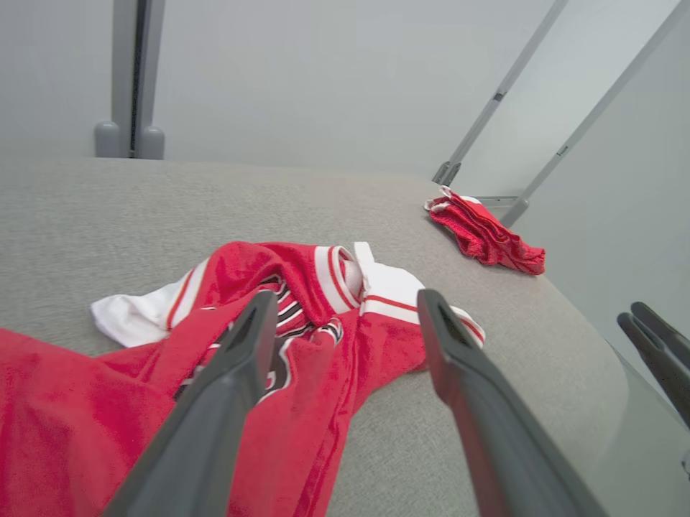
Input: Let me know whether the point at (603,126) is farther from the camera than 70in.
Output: no
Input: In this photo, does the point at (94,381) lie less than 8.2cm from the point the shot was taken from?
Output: no
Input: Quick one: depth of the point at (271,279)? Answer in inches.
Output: 10.0in
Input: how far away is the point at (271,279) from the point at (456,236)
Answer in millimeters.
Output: 344mm
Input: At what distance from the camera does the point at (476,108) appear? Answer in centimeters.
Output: 111.3cm
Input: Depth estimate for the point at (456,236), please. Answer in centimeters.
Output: 51.8cm
